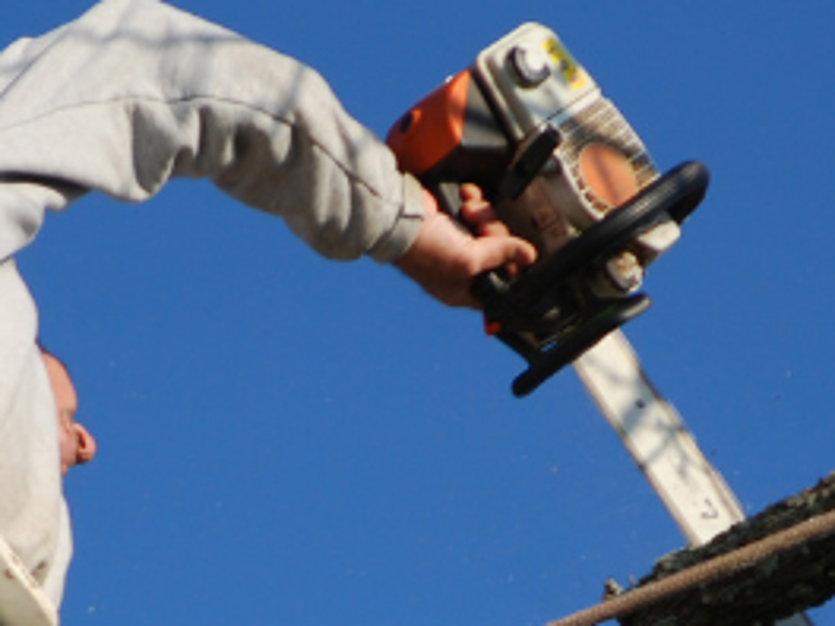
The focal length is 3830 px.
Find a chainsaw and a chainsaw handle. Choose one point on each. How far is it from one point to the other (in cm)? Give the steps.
Chainsaw: pixel (580, 263), depth ≈ 342.4 cm
Chainsaw handle: pixel (596, 241), depth ≈ 340.7 cm
Offset across the image ≈ 2.2 cm
Depth offset = 342.4 − 340.7 = 1.7 cm
Distance = √(offset across the image² + depth offset²) = √(2.2² + 1.7²) = 2.8 cm
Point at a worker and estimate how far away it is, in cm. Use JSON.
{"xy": [23, 403], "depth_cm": 290.4}
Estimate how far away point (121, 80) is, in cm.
298.4
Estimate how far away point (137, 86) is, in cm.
299.9
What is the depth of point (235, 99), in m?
3.086
